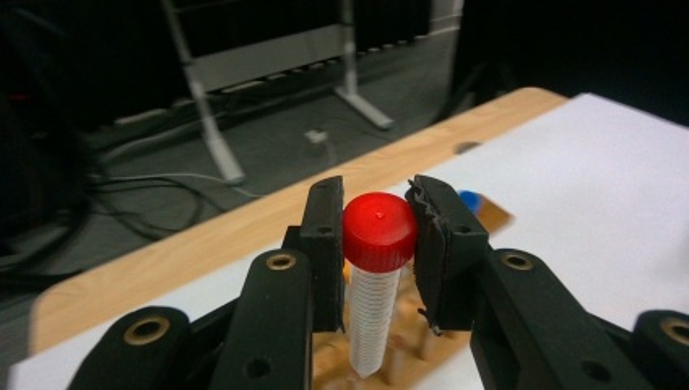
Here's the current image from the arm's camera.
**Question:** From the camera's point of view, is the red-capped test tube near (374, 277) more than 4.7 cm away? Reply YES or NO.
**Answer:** YES

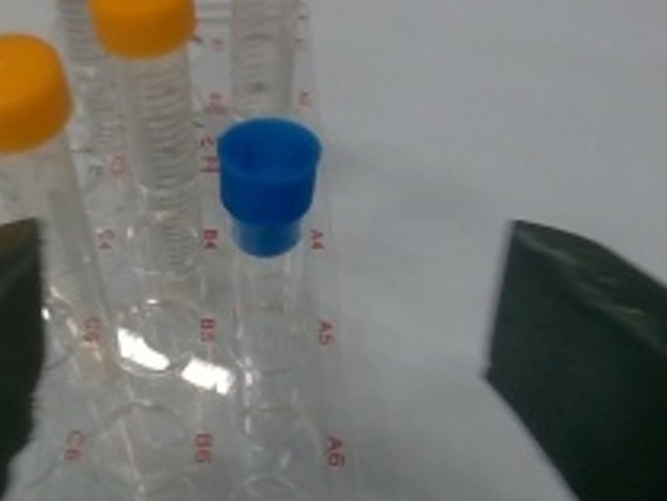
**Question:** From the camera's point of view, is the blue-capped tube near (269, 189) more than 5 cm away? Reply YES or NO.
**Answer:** YES

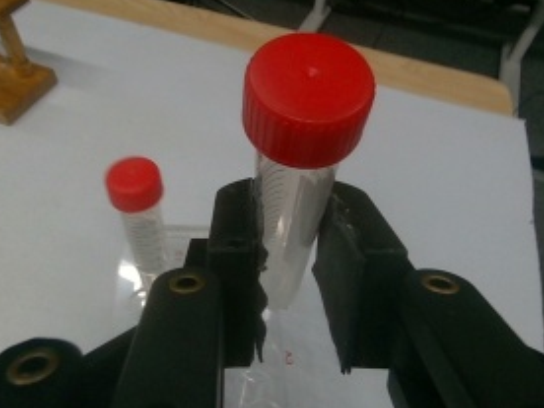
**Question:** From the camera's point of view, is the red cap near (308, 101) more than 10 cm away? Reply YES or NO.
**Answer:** NO

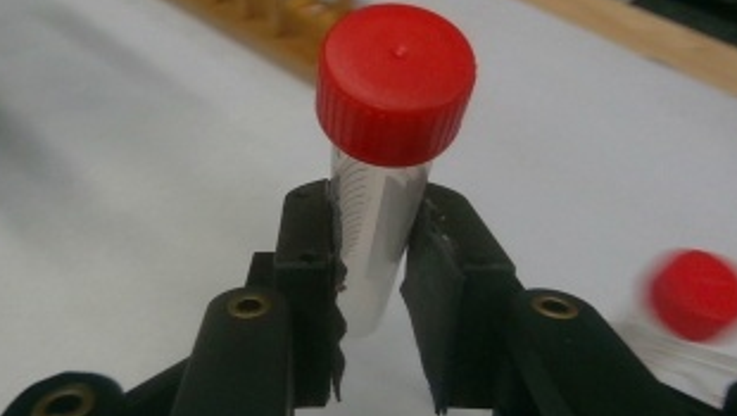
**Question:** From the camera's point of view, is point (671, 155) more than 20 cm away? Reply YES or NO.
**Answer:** YES

